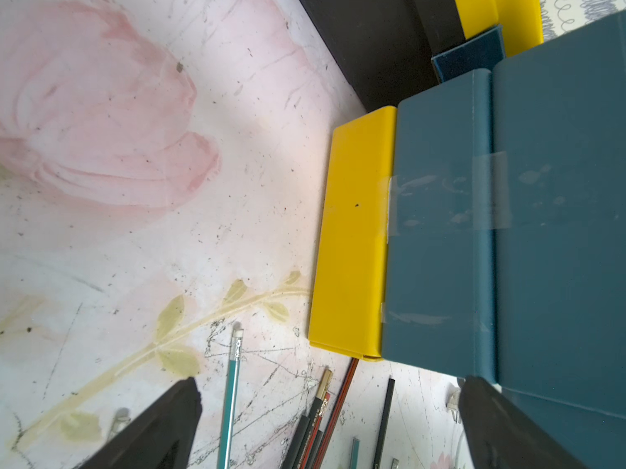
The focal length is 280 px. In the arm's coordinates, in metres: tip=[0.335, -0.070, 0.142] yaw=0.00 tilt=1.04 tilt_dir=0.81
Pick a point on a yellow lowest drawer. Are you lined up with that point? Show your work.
Yellow lowest drawer: at (345, 329)
Spot straight below the gripper: (177, 352)
Offset right in the image ~ 0.104 m
Offset up in the image ~ 0.008 m
Image right, in the arm's axes = (cos(yaw), sin(yaw)) = (cos(0.00), sin(0.00)) = (1.000, 0.000)
Image up, in the arm's axes = (-sin(yaw), cos(yaw)) = (0.000, 1.000)
Move = offset right * image right + offset up * image up = 0.104 * (1.000, 0.000) + 0.008 * (0.000, 1.000) = (0.104, 0.008) m
Goal = tip + move = (0.335, -0.070) + (0.104, 0.008) = (0.439, -0.062) m
Distance to move = sqrt(0.104**2 + 0.008**2) = 0.104 m
Lined up (within 0.02 m)? 0.104 >= 0.02, so no
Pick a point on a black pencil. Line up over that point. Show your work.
Black pencil: at (390, 390)
Spot straight below the gripper: (177, 352)
Offset right in the image ~ 0.267 m
Offset up in the image ~ -0.076 m
Image right, in the arm's axes = (cos(yaw), sin(yaw)) = (cos(0.00), sin(0.00)) = (1.000, 0.000)
Image up, in the arm's axes = (-sin(yaw), cos(yaw)) = (0.000, 1.000)
Move = offset right * image right + offset up * image up = 0.267 * (1.000, 0.000) + (-0.076) * (0.000, 1.000) = (0.267, -0.076) m
Goal = tip + move = (0.335, -0.070) + (0.267, -0.076) = (0.602, -0.146) m
Distance to move = sqrt(0.267**2 + (-0.076)**2) = 0.278 m
Lined up before the move (within 0.02 m)? 0.278 >= 0.02, so no
